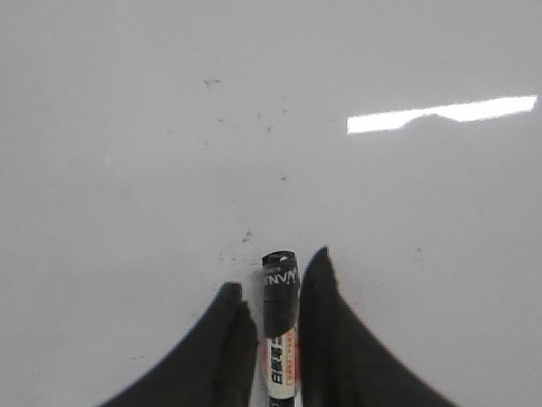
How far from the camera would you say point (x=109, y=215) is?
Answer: 31.8 cm
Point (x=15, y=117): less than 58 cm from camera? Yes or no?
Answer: Yes
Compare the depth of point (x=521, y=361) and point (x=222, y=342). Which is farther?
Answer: Point (x=521, y=361)
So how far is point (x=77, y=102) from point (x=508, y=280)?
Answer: 27.1 cm
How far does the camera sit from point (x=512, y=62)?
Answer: 29.3 cm
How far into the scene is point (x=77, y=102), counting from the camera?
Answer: 31.2 cm
